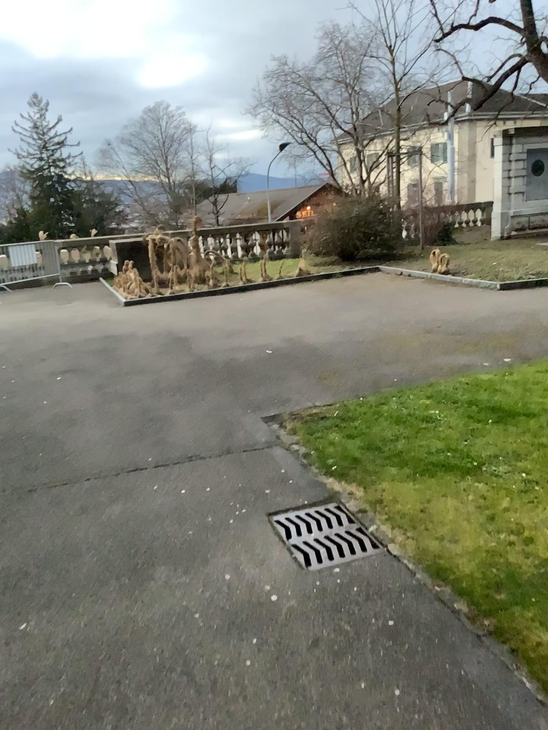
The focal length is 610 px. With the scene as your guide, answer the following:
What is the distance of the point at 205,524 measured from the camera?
9.80ft

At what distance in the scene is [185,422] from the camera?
14.5ft

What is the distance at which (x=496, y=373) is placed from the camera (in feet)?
16.0

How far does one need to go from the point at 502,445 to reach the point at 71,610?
96.5 inches

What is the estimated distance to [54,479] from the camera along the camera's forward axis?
3572 millimetres

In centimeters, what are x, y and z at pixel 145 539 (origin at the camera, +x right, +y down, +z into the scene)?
(-60, 86, 288)

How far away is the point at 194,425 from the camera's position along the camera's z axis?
4359mm

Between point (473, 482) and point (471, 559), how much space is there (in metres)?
0.68

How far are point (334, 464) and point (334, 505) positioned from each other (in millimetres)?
469

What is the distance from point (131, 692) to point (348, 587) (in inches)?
35.4

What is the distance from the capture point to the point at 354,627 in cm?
219

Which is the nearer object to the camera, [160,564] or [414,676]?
[414,676]

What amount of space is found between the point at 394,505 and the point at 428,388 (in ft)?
6.02

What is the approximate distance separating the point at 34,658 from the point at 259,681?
2.68ft

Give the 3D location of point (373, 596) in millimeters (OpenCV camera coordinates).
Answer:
(392, 927, 2354)

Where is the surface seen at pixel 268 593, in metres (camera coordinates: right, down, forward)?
(-0.02, 0.95, 2.43)

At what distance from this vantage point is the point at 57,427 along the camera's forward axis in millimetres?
4402

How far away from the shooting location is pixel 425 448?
3602 mm

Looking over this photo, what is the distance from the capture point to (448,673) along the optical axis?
6.44 ft
